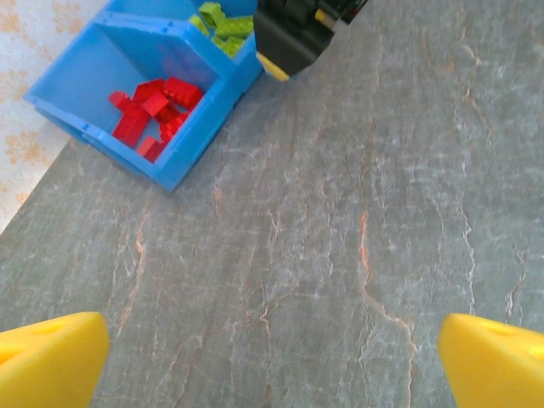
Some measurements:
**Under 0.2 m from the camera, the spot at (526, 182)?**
No

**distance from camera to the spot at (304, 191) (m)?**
0.349

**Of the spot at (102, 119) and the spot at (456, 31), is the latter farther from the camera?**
No

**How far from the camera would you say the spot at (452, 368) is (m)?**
0.088

